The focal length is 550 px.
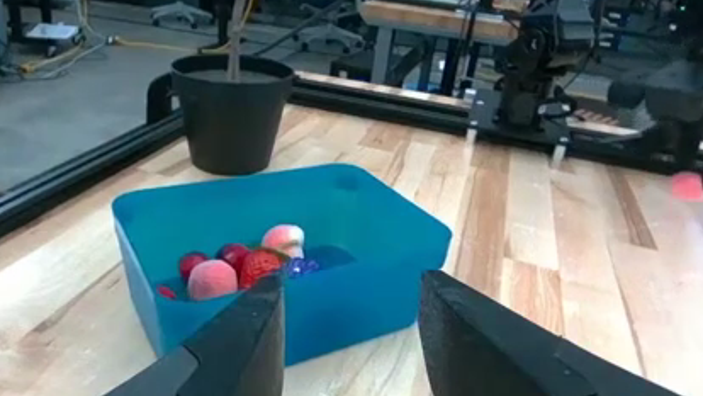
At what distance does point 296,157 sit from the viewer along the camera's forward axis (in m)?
0.62

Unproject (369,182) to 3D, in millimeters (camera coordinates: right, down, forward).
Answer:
(12, -11, 418)

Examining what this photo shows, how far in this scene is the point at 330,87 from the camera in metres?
0.83

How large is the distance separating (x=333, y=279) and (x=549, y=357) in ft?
0.75

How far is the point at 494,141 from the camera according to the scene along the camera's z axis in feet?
2.45

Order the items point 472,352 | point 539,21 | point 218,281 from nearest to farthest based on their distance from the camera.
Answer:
point 472,352 → point 218,281 → point 539,21

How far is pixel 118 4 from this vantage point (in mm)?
5106

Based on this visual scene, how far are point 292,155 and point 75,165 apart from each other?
236mm

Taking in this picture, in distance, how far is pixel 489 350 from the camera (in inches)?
2.99

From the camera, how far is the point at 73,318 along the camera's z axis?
32.6 cm

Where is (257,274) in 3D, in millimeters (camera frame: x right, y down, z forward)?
(-61, 49, 349)

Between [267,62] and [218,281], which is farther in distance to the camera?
[267,62]

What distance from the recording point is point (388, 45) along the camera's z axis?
210.9 centimetres

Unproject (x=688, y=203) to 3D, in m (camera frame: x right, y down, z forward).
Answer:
(0.370, 0.006, 0.643)

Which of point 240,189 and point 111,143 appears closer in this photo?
point 240,189

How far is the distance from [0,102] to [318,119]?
123.23 inches

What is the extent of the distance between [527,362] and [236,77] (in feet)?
1.68

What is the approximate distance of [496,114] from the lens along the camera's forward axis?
29.73 inches

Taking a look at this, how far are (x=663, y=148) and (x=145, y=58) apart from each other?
429.5cm

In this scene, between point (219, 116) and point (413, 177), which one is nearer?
point (219, 116)

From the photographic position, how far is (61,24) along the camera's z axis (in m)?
4.15

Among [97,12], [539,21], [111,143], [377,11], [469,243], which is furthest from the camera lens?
[97,12]

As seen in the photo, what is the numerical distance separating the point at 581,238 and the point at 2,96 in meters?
3.60
